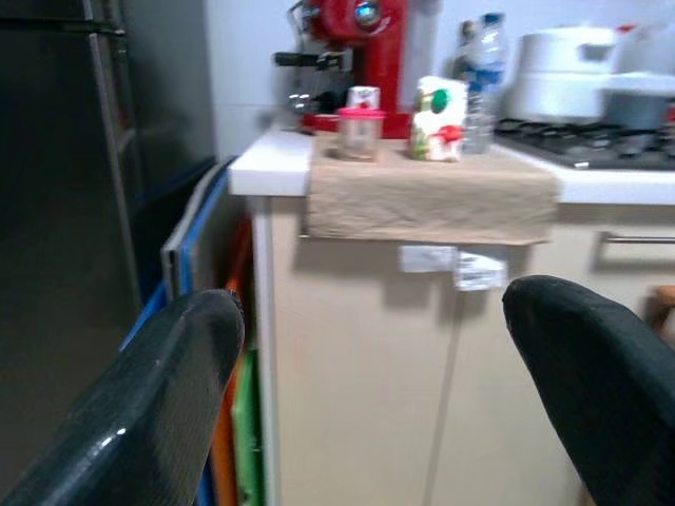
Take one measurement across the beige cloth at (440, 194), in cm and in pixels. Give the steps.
True size ≈ 31.4 cm
Edge pixels: (310, 185), (555, 203)
Size in pixels = sqrt((555 - 310)^2 + (203 - 185)^2) = 246 px
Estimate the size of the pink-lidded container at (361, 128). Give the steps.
True size ≈ 6.6 cm
Edge pixels: (361, 108), (361, 159)
Size in pixels = 159 - 108 = 51 px
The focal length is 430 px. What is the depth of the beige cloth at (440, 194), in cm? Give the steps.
Distance from the camera = focal length * true size / size in pixels = 430 * 31.4 / 246 = 54.9 cm
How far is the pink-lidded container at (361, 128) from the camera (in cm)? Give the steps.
Distance from the camera = focal length * true size / size in pixels = 430 * 6.6 / 51 = 55.6 cm
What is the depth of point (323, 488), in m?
0.760
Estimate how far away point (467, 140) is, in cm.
68.6
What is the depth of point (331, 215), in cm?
53.1
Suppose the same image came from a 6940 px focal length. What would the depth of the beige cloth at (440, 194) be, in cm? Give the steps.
Distance from the camera = focal length * true size / size in pixels = 6940 * 31.4 / 246 = 885.8 cm
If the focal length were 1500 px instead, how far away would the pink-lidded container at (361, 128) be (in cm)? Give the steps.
Distance from the camera = focal length * true size / size in pixels = 1500 * 6.6 / 51 = 194.1 cm
